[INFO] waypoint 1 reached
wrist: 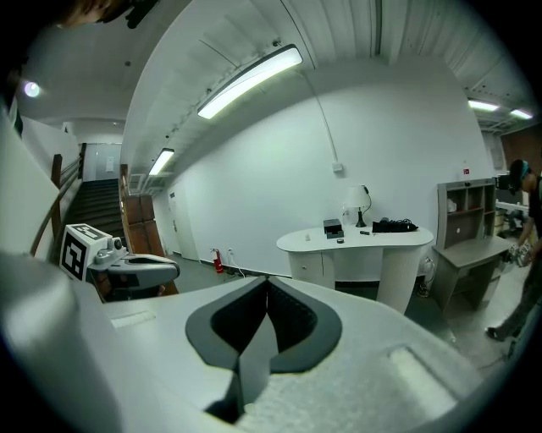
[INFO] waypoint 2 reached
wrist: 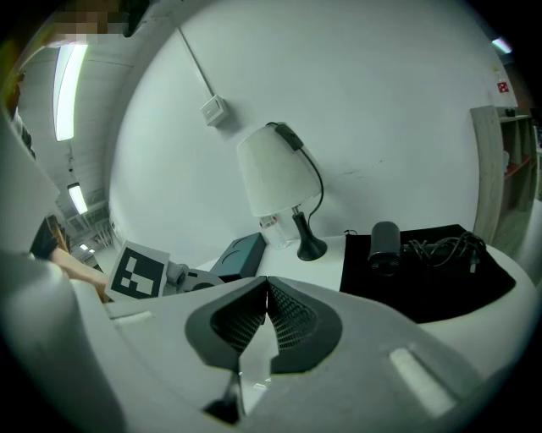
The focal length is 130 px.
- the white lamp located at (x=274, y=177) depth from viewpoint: 24cm.
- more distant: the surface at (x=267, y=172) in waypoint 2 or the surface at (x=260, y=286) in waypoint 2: The surface at (x=267, y=172) in waypoint 2.
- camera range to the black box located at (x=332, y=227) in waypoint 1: 102cm.
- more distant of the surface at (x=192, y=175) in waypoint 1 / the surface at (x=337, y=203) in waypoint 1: The surface at (x=192, y=175) in waypoint 1.
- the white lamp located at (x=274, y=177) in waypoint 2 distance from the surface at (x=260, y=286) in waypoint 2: 19cm.
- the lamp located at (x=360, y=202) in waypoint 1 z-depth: 91cm.
